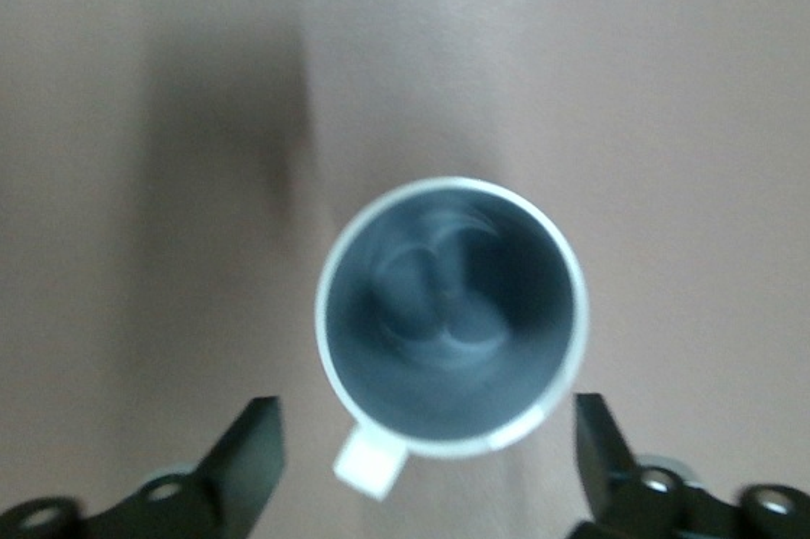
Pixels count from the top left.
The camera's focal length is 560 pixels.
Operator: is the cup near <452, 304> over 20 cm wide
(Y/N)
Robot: N.
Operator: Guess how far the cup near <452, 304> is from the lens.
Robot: Around 24.6 cm.
